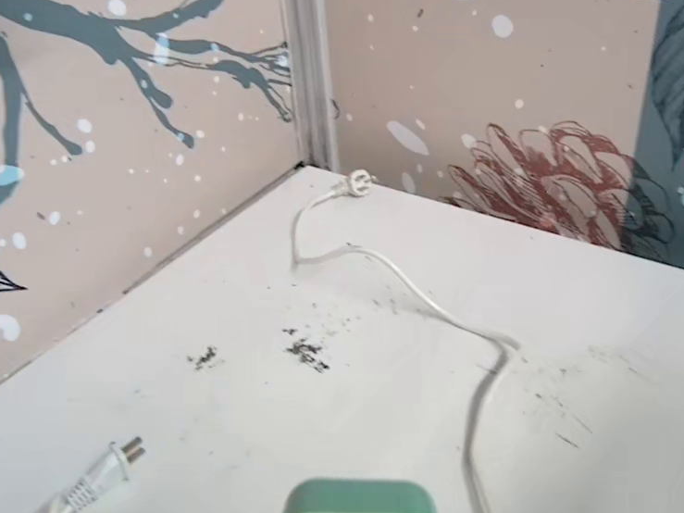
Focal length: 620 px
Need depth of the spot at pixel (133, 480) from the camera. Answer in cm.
47.5 cm.
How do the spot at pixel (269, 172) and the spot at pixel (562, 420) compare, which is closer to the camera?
The spot at pixel (562, 420).
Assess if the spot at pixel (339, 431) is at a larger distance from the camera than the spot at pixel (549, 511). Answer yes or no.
Yes.
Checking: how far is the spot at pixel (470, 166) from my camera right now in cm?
77.4 cm.
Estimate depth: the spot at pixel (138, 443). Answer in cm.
47.6 cm.
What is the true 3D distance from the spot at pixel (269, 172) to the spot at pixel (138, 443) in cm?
45.0 cm.
